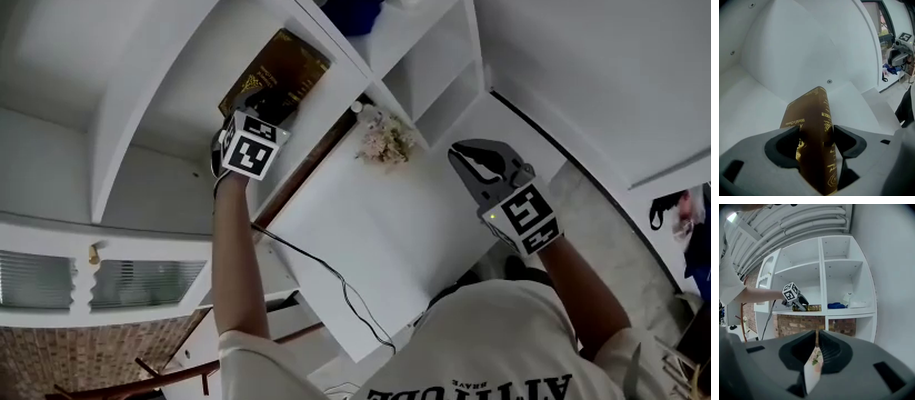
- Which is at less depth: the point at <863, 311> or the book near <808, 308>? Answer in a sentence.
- In the comparison between the point at <863, 311> and the book near <808, 308>, the closer to the camera is the point at <863, 311>.
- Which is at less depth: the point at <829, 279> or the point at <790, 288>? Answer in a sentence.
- In the comparison between the point at <829, 279> and the point at <790, 288>, the closer to the camera is the point at <790, 288>.
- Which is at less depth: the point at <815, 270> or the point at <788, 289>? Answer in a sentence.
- In the comparison between the point at <815, 270> and the point at <788, 289>, the closer to the camera is the point at <788, 289>.
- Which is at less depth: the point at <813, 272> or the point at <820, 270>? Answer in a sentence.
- In the comparison between the point at <813, 272> and the point at <820, 270>, the closer to the camera is the point at <820, 270>.
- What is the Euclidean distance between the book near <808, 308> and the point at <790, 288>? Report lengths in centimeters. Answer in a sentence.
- The distance from the book near <808, 308> to the point at <790, 288> is 17.5 centimeters.
